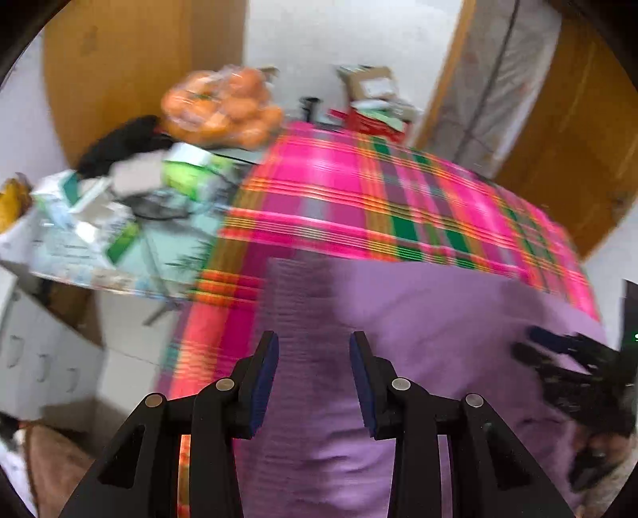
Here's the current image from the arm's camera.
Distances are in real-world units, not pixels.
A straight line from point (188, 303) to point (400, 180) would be 31.5 centimeters long.
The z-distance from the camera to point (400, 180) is 32.9 centimeters.
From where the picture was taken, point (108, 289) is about 30.0 centimeters away.
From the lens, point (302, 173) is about 30.2 centimeters away.
